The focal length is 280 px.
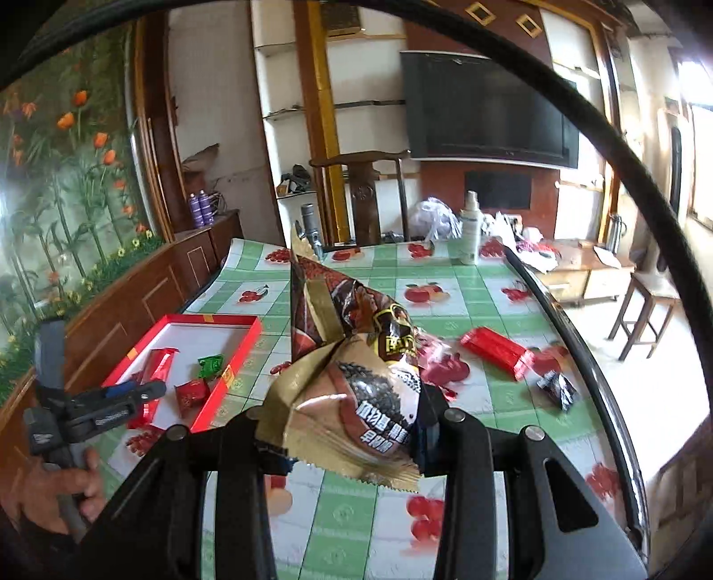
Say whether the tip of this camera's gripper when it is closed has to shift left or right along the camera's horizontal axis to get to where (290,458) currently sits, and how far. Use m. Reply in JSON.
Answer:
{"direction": "left", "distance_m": 0.019}

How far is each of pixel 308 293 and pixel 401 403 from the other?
0.167ft

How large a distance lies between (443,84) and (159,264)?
1.84 metres

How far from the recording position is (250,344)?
0.43m

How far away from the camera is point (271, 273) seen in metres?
0.69

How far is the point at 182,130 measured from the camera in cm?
145.2

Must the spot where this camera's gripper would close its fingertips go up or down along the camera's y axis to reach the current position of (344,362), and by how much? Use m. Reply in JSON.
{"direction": "up", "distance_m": 0.018}

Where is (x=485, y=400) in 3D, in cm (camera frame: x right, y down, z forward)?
(16.7, 13.3, 29.9)

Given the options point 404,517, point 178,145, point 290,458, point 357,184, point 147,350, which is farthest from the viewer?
point 178,145

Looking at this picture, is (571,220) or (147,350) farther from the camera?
(571,220)

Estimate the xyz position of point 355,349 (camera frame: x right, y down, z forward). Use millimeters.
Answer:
(1, 16, 80)

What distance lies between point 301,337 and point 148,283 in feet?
4.71

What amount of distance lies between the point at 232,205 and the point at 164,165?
0.60 metres

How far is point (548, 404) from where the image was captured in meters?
0.27

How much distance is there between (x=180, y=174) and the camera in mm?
1306

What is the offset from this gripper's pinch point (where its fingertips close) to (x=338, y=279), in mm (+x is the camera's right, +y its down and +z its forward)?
(-7, -42, -25)

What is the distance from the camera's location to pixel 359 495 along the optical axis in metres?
0.22

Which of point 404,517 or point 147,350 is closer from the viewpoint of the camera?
point 404,517

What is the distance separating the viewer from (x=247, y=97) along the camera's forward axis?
136.8 centimetres

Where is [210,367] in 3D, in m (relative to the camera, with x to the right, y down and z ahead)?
(-0.221, 0.112, 0.373)

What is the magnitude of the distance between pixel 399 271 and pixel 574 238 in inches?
78.55

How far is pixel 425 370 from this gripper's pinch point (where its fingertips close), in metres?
0.26

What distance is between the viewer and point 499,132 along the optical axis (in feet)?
4.09

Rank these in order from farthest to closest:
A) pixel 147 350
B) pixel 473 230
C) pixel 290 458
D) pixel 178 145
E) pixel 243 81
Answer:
pixel 178 145, pixel 243 81, pixel 473 230, pixel 147 350, pixel 290 458

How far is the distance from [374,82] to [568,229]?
5.786 ft

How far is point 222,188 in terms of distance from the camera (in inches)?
66.57

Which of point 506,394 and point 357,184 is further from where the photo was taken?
point 357,184
